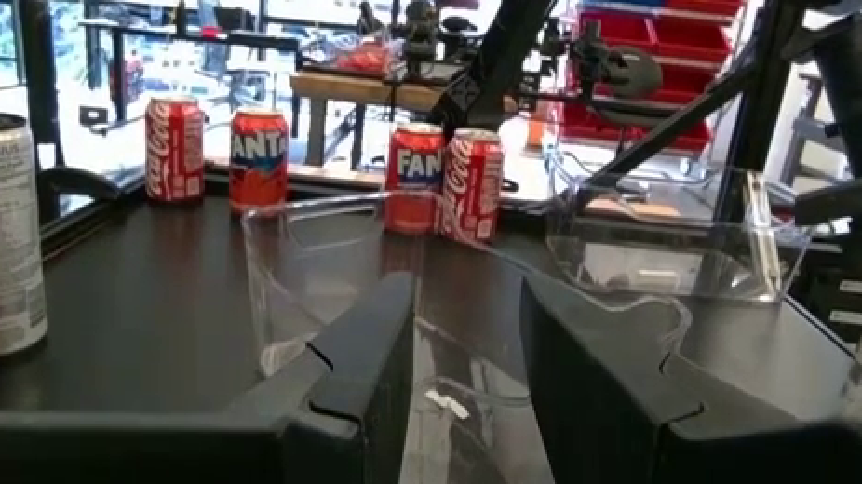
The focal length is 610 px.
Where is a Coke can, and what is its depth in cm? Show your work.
Position in the image: (471, 185)
Edge pixels: (467, 238), (477, 129)
Span in the image = sqrt((477 - 467)**2 + (238 - 129)**2) = 109 px
Physical span ~ 12.4 cm
Depth = focal length * physical span / span in the image = 610 * 12.4 / 109 = 69.4 cm
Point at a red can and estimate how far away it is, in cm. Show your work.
Position in the image: (174, 112)
Edge pixels: (175, 97), (175, 201)
Span in the image = 201 - 97 = 104 px
Physical span ~ 12.7 cm
Depth = focal length * physical span / span in the image = 610 * 12.7 / 104 = 74.5 cm
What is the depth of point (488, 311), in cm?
54.0
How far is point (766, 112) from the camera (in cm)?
70.3
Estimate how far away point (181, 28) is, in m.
4.230
